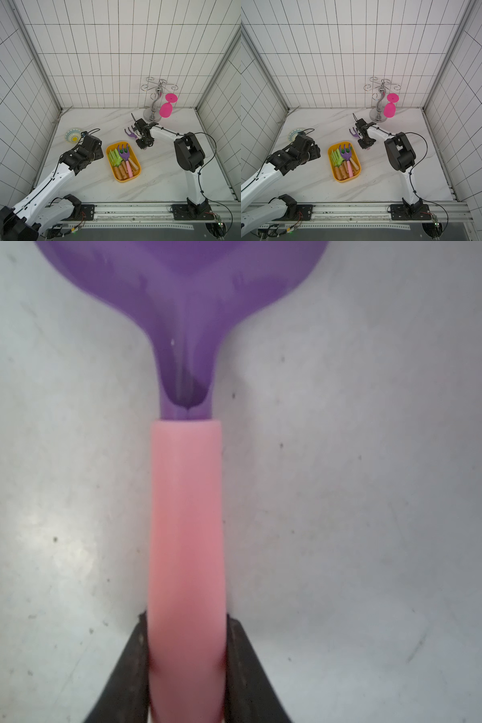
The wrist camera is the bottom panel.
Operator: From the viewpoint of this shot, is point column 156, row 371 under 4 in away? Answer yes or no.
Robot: yes
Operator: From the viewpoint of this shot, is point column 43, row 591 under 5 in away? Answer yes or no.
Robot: yes
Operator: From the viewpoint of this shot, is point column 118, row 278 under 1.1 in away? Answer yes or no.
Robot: no
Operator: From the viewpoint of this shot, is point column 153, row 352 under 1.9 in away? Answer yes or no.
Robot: no
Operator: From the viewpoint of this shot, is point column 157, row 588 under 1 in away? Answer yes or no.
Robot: no
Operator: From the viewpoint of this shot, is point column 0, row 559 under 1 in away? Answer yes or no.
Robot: no
